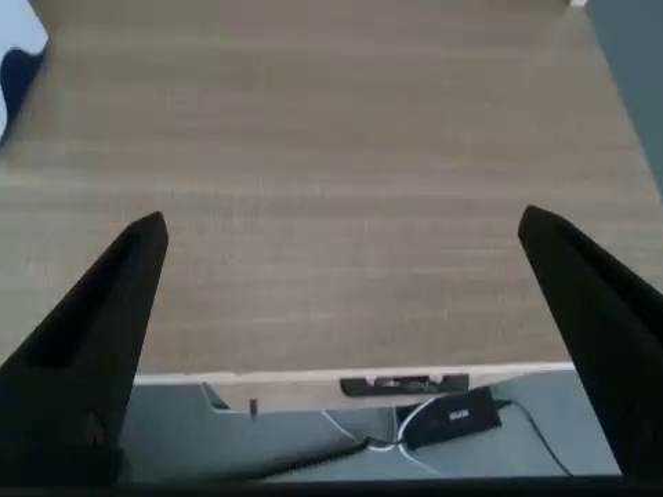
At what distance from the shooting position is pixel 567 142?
36.5cm

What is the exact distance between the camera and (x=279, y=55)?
36.1 centimetres

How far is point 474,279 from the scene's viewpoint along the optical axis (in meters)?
0.304

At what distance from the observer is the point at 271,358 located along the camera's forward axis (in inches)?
10.41

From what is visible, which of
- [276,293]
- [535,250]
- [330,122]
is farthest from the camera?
[330,122]

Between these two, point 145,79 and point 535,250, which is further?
point 145,79

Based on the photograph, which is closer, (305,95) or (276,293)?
(276,293)

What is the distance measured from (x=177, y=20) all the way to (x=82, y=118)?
11.9 centimetres

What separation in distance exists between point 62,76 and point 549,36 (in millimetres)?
416

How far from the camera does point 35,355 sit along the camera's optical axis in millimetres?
71

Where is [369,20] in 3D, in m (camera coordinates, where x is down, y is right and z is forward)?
(-0.200, 0.032, 0.393)

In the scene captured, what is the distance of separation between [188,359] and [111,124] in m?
0.179

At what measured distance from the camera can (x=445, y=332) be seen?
0.938 ft

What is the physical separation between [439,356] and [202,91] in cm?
25.4

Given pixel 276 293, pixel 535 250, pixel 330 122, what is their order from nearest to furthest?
pixel 535 250 → pixel 276 293 → pixel 330 122

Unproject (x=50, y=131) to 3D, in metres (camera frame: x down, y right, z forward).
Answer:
(-0.082, -0.197, 0.302)

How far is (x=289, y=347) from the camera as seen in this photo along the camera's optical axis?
268 mm

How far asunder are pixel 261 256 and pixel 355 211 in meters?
0.072

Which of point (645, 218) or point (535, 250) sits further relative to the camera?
point (645, 218)

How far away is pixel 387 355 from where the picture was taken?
0.902ft

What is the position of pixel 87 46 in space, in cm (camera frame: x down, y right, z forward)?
(-15.7, -18.9, 33.6)

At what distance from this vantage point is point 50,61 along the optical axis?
325 millimetres

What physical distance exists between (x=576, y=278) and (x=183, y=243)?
0.779 feet
